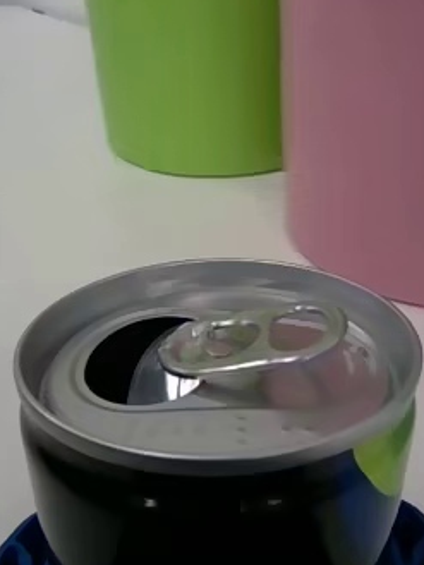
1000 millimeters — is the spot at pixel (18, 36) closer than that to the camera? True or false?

True

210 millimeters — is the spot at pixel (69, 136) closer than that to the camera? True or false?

False

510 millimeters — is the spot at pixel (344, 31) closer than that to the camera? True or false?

True

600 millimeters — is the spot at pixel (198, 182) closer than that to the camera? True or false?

True

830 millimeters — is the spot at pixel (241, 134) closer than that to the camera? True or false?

True

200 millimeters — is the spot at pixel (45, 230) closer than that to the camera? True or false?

False

